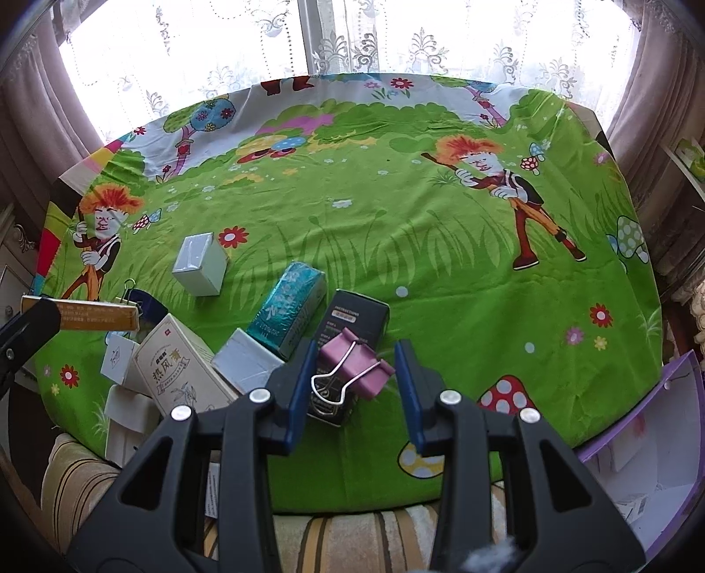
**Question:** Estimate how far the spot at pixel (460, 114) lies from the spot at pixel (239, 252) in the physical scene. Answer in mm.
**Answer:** ~427 mm

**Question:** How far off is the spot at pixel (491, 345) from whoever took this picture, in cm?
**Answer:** ~18.9 cm

